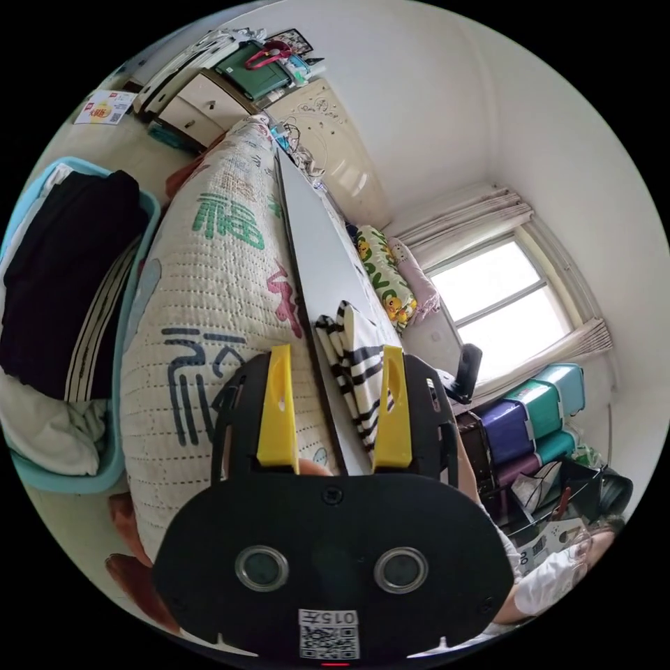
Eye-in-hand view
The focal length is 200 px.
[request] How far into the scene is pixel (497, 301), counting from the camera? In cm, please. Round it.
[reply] 275 centimetres
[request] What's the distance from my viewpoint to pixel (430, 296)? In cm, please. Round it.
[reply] 242 centimetres
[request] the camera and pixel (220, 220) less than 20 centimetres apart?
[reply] No
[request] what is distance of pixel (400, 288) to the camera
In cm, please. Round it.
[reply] 234 centimetres
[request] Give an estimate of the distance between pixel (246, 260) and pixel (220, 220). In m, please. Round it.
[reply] 0.10 metres
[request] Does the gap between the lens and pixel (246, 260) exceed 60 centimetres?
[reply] No
